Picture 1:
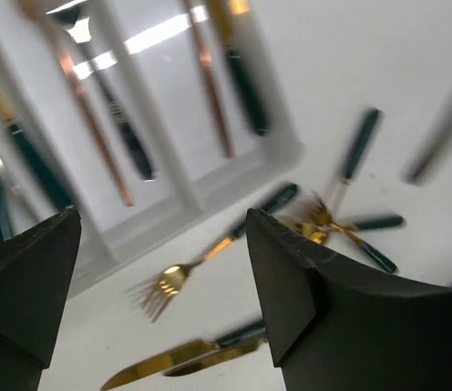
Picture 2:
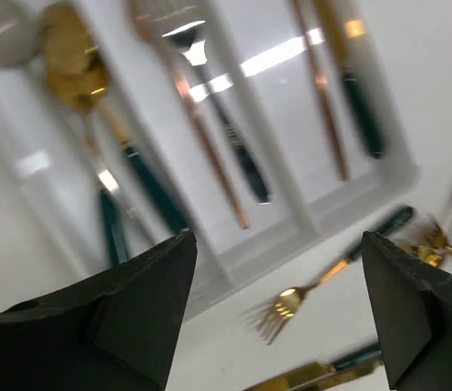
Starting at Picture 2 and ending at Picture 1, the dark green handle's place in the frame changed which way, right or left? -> left
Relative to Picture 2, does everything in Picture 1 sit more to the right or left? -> left
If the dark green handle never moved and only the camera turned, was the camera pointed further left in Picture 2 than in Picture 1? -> yes
